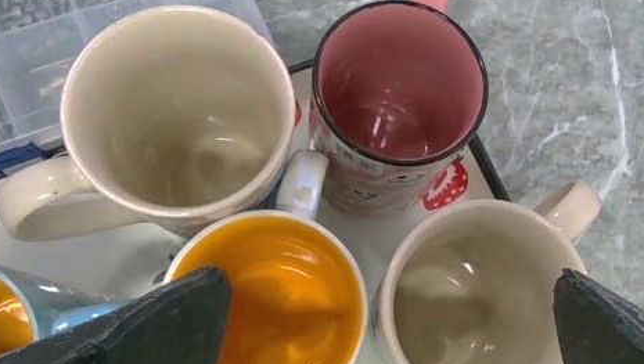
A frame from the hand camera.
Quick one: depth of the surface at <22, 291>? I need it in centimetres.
Close to 26.1 cm.
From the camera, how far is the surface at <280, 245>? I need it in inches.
Close to 12.7 in.
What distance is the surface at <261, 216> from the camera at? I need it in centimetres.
The camera is 26.7 cm from the surface at <261, 216>.
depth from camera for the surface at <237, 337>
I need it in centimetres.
Around 35.8 cm.
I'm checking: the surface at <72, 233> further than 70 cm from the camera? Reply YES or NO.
NO
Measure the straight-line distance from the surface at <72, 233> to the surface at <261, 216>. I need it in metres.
Just about 0.105 m.
